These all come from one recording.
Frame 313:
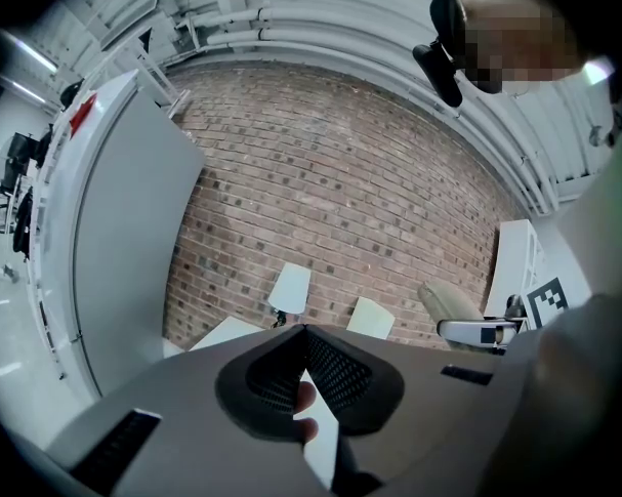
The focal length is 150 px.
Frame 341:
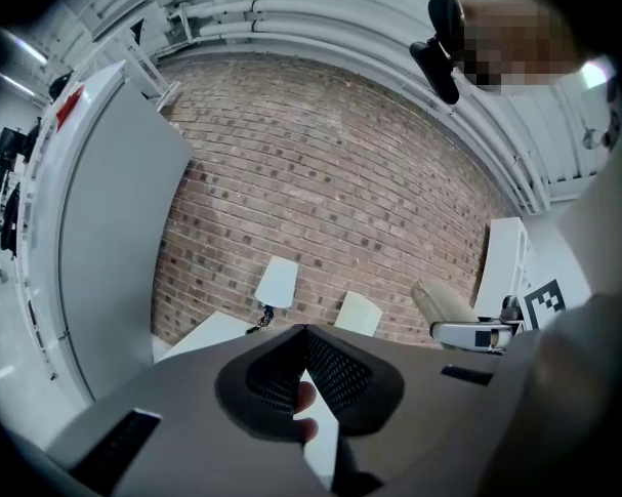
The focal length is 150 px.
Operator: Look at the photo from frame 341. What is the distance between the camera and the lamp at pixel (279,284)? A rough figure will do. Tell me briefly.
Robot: Close to 574 millimetres.
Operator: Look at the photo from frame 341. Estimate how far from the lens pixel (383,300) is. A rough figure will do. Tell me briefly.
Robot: 804 millimetres or so.
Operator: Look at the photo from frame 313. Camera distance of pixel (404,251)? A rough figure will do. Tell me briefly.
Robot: 788 millimetres or so.
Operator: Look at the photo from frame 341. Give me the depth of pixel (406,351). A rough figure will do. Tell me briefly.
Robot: Somewhere near 65 millimetres.
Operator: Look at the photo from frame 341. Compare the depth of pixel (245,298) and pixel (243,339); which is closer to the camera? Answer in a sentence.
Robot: That's pixel (243,339).
